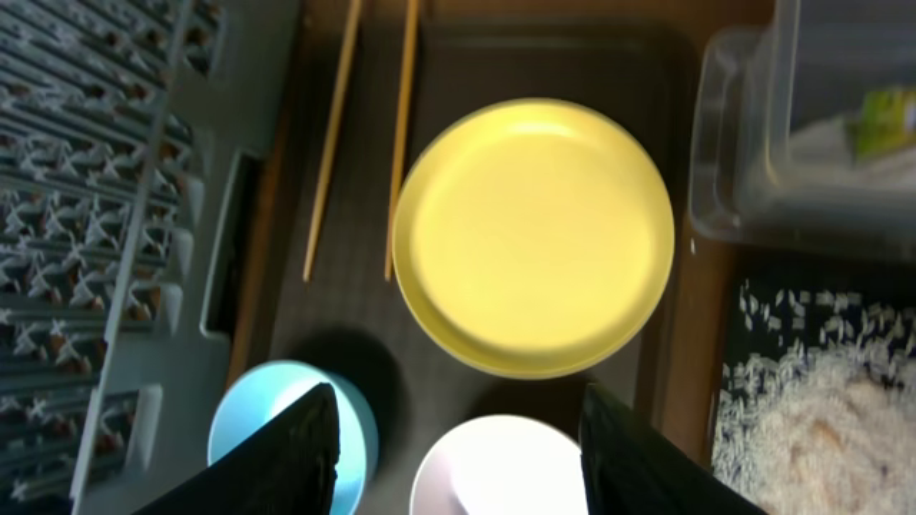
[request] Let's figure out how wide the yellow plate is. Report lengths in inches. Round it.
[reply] approx. 7 inches
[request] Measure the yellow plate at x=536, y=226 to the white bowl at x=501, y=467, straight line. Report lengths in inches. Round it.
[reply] approx. 6 inches
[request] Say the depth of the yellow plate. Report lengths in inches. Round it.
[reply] approx. 13 inches
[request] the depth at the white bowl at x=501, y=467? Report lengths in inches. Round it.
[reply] approx. 12 inches
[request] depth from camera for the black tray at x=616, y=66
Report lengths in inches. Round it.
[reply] approx. 13 inches
